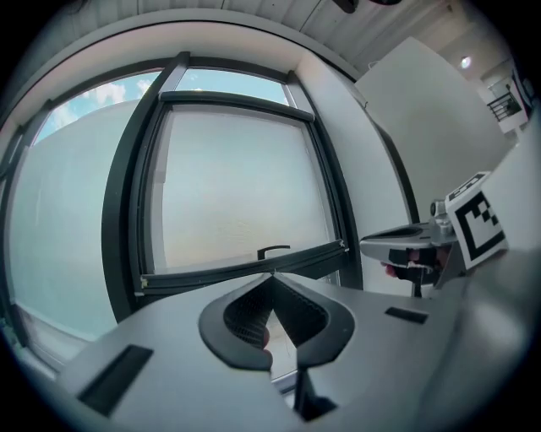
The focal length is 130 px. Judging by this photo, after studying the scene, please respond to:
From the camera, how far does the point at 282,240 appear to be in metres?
0.52

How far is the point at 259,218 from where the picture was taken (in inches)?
19.91

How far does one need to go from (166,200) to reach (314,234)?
2.079ft

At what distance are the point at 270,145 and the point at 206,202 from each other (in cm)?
42.2

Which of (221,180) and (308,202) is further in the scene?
(308,202)

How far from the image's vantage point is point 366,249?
0.636ft

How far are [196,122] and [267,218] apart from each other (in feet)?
1.84

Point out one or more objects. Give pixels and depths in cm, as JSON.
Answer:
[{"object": "handle", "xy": [262, 253], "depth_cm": 44.4}]

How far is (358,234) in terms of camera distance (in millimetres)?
537

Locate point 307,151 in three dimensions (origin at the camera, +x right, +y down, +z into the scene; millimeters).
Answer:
(219, -375, 701)

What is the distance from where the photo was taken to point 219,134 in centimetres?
51.0

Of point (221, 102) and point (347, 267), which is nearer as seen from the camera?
point (221, 102)

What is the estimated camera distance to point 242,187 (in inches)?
19.79

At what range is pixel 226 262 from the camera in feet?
1.39

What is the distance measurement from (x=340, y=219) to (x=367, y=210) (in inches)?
5.15

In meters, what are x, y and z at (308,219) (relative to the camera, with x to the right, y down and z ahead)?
(0.185, 0.027, 0.598)

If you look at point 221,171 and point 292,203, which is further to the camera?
point 292,203

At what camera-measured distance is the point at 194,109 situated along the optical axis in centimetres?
46.0
